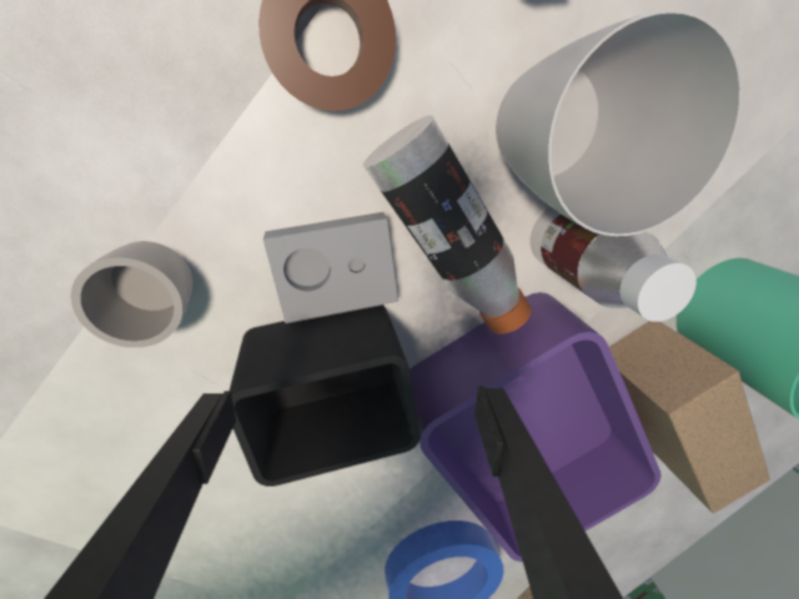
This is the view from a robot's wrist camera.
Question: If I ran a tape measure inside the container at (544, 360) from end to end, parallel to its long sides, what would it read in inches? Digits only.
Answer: 6.5

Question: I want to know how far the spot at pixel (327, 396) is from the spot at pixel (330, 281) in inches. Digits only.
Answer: 3.6

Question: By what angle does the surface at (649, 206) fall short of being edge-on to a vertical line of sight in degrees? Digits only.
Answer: 4

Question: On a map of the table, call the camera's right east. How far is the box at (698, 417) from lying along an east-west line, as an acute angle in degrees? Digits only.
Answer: 57

